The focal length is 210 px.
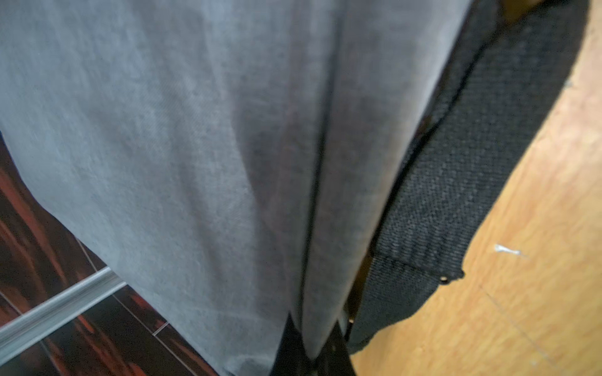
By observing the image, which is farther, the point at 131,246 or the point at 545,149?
the point at 131,246

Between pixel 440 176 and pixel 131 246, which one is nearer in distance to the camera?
pixel 440 176

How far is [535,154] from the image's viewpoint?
81 millimetres

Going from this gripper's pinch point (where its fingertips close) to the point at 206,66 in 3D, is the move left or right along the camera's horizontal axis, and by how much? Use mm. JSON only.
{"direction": "left", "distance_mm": 34}

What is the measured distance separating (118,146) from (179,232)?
5.1 centimetres

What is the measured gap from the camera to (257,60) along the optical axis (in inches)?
2.63

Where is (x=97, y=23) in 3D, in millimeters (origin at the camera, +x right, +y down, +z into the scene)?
(-78, -58, 79)

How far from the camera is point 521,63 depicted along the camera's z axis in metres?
0.053

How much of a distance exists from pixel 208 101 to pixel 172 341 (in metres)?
0.531

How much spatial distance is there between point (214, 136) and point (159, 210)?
0.210ft

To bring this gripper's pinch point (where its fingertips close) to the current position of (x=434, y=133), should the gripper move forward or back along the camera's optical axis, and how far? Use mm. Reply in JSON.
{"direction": "back", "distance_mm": 31}

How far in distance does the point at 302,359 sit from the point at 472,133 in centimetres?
7.9

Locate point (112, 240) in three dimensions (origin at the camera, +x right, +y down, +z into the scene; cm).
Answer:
(-14.7, 3.7, 16.0)

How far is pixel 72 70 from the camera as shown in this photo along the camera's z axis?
0.093 metres

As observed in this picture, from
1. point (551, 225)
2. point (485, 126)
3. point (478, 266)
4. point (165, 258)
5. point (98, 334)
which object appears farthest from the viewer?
point (98, 334)

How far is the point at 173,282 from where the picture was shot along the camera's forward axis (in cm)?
14.2

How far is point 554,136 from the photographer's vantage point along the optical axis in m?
0.076

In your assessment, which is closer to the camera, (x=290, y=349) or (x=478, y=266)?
(x=290, y=349)

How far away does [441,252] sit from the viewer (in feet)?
0.240

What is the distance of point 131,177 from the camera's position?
0.371ft

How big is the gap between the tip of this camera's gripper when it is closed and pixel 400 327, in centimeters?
9.7

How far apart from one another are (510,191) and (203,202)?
0.446 ft

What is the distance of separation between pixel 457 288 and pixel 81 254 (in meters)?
0.663

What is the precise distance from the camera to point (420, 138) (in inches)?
2.63

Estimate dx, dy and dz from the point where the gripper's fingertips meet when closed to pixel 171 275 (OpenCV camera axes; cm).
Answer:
(-8.8, 0.4, 4.4)

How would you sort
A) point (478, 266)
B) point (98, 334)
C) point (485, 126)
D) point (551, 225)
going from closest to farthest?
point (485, 126) < point (551, 225) < point (478, 266) < point (98, 334)

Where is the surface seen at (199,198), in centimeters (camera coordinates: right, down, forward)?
(-4.9, 0.4, 9.8)
